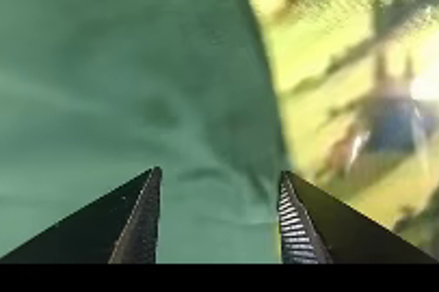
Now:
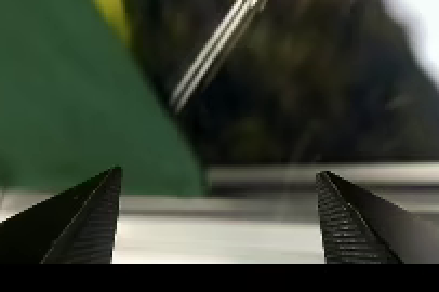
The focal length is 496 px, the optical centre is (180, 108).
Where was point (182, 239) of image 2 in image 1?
out of view
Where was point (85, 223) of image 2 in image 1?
on the gripper
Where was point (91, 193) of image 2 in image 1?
on the gripper
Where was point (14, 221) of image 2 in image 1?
on the gripper
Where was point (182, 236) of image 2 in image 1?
out of view
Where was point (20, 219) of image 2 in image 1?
on the gripper
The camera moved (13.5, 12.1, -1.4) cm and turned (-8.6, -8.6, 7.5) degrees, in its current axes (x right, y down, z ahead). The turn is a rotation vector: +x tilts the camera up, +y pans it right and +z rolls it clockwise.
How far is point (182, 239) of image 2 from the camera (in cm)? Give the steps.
In image 1: out of view, so can't triangulate
Depth by eye ≈ 34.4 cm
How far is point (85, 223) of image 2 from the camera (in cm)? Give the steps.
In image 1: it moves with the camera, so can't triangulate
Depth by eye ≈ 13.6 cm
